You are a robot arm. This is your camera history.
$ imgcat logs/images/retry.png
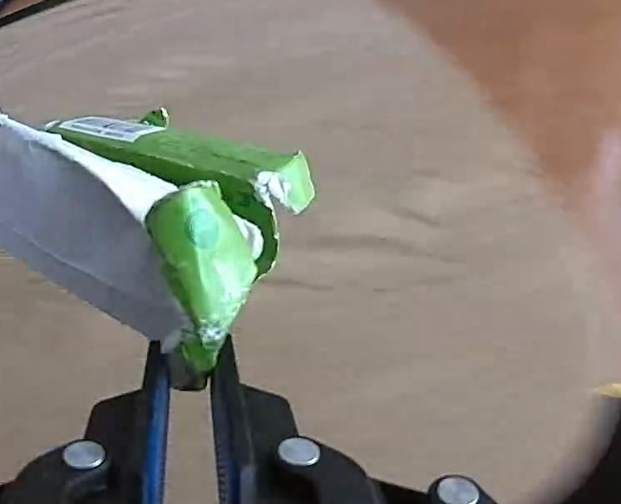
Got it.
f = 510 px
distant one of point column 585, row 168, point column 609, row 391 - point column 585, row 168
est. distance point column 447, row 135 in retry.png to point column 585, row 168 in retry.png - 72.9 centimeters
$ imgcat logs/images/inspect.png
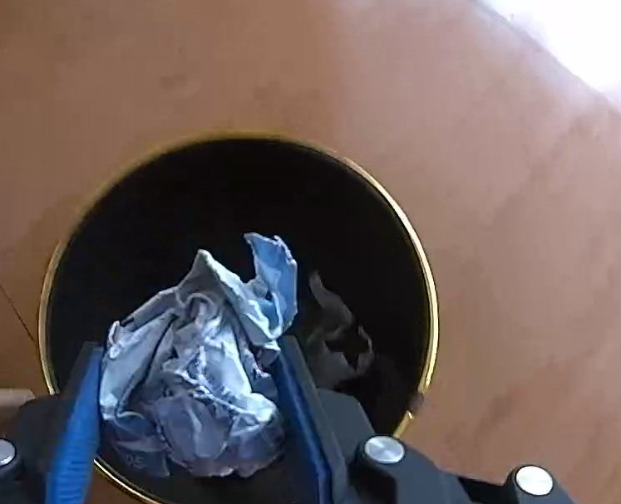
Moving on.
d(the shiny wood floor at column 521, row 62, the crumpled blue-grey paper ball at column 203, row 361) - 73.5 centimeters
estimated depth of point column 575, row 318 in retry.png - 21.5 centimeters
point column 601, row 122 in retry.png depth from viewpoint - 92.2 centimeters
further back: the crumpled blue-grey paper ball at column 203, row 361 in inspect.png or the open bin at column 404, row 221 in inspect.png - the open bin
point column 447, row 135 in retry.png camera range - 28.4 centimeters
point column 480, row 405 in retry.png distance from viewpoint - 19.6 centimeters
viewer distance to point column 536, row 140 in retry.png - 89.6 centimeters
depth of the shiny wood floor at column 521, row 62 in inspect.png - 67.8 centimeters
